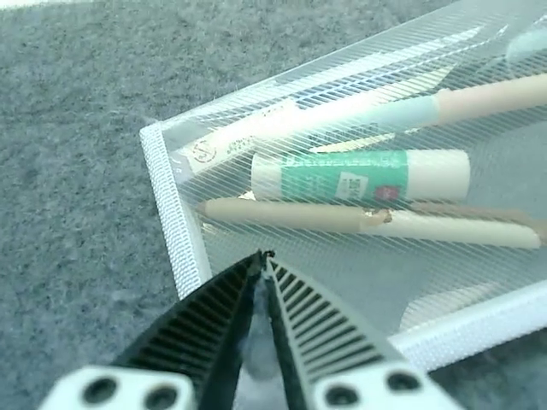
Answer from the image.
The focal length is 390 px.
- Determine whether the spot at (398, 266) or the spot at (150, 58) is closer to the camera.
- the spot at (398, 266)
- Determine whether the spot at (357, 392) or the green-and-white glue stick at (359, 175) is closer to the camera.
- the spot at (357, 392)
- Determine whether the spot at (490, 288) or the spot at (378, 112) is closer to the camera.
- the spot at (490, 288)
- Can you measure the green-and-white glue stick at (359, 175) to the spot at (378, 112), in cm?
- 3.6 cm
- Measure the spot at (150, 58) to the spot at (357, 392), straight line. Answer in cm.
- 19.0 cm
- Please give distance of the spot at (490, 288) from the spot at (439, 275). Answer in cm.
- 2.0 cm
